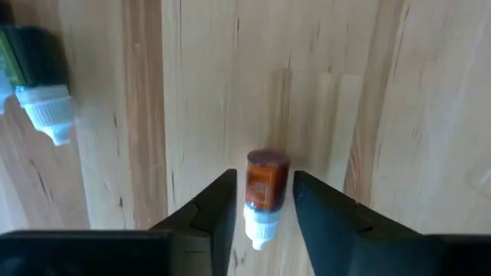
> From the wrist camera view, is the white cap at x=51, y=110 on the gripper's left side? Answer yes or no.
yes
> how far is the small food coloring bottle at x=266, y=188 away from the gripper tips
6 millimetres
